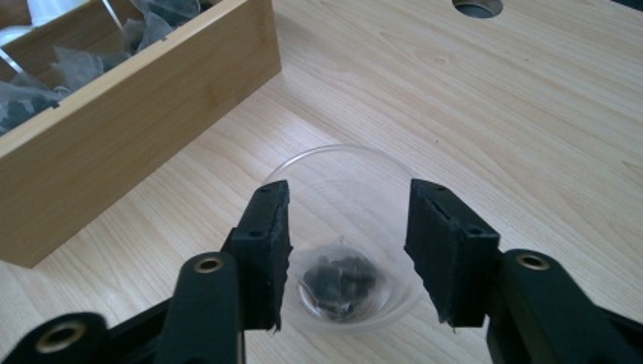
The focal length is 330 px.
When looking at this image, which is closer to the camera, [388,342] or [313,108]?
[388,342]

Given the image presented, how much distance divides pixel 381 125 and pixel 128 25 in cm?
19.9

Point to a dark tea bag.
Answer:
(338, 279)

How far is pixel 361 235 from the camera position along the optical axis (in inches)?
8.44

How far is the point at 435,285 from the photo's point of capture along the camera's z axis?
0.272 ft

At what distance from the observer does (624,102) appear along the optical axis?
267mm

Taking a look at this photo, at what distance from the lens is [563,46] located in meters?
0.300

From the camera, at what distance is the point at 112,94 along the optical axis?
18.3cm

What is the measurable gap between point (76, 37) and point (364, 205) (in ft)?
0.735

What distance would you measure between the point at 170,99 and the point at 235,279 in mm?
186

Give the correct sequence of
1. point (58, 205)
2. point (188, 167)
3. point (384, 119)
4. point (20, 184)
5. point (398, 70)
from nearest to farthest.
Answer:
point (20, 184) < point (58, 205) < point (188, 167) < point (384, 119) < point (398, 70)

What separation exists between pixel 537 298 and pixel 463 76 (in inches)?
10.42

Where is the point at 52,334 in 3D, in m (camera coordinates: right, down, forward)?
(-0.045, 0.025, 0.055)

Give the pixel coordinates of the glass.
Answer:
[357,173]

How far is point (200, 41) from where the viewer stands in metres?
0.207

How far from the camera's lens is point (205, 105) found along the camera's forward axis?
0.792ft

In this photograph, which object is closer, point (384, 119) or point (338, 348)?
point (338, 348)

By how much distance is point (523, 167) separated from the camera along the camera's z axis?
238mm

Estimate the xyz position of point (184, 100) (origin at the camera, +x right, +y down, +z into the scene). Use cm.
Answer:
(-9.3, -5.5, 22.4)
